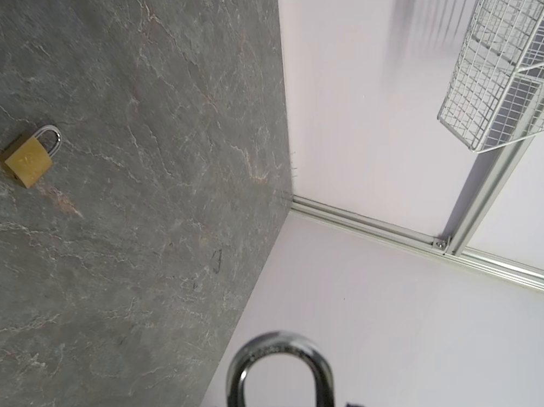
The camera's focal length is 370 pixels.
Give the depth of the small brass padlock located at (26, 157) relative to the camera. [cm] About 23.6 centimeters from the camera.
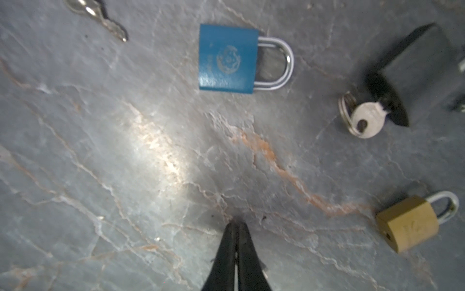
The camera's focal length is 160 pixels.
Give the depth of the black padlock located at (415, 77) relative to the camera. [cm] About 7.3 centimeters from the camera.
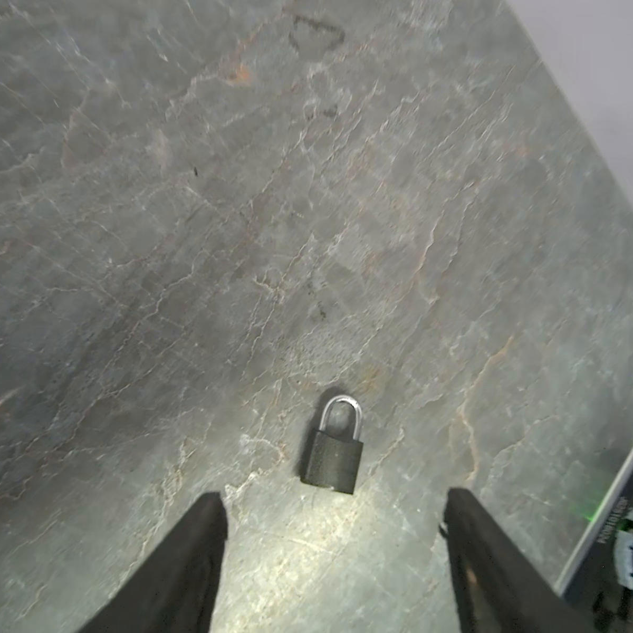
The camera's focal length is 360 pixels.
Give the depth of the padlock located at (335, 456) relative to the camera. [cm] About 20.6 centimeters from the camera.
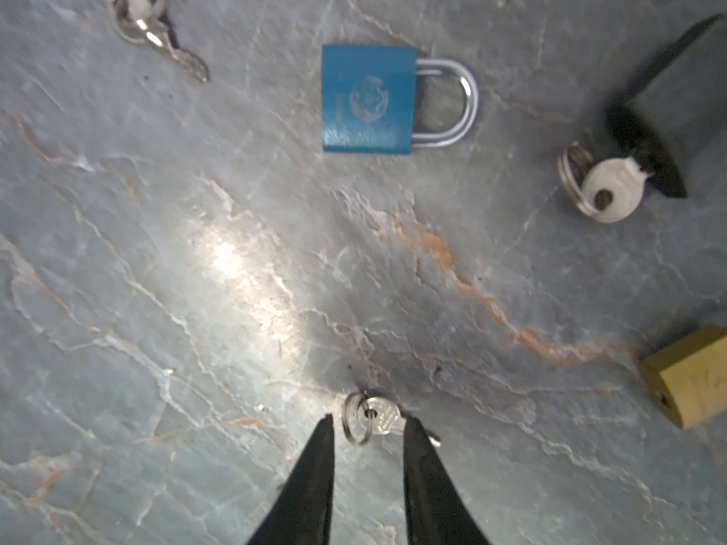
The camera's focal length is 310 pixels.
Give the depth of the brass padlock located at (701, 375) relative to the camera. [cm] About 9.4 centimeters from the camera.
